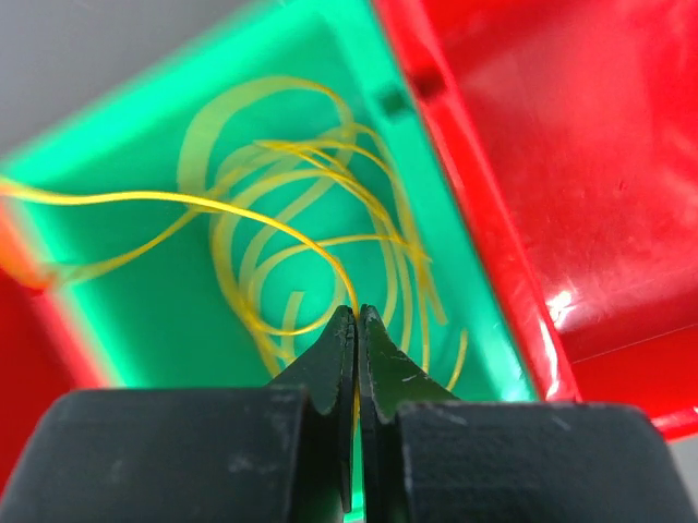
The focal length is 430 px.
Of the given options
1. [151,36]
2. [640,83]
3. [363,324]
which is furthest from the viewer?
[151,36]

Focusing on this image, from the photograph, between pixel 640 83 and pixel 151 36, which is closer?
pixel 640 83

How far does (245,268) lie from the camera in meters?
0.182

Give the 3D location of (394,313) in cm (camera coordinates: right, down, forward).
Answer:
(1.7, 2.2, 18.4)

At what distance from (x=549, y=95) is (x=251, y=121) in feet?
0.364

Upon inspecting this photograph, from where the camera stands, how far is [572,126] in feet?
0.523

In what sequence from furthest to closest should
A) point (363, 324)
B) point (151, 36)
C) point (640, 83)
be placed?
point (151, 36), point (640, 83), point (363, 324)

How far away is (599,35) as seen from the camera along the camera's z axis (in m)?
0.151

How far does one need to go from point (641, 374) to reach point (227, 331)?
0.159 meters

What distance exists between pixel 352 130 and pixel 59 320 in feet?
0.615

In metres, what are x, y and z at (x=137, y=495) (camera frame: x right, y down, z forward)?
(-0.015, 0.016, 0.030)

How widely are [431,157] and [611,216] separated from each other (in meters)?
0.103

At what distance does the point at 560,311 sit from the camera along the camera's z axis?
0.573 feet

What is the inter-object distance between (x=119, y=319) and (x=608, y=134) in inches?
7.12

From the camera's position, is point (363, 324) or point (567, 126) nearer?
point (363, 324)

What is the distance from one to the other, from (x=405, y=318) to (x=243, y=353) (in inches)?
2.75

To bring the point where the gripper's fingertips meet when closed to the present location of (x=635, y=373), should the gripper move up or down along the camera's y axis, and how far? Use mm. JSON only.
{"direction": "down", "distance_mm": 22}

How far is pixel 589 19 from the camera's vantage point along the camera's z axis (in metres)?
0.150

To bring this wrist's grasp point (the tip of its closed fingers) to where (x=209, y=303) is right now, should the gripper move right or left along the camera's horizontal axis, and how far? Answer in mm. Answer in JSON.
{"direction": "left", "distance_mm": 58}

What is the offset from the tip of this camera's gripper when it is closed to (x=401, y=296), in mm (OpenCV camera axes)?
(19, -4, 33)

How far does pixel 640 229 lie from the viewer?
0.535 ft

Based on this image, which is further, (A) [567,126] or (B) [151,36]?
(B) [151,36]

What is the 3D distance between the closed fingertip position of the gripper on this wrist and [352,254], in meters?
0.038

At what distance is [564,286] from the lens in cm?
17.3

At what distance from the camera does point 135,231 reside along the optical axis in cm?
14.5

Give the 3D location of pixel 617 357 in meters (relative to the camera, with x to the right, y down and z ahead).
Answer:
(0.106, 0.038, 0.169)

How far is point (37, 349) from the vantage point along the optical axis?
21.8 centimetres
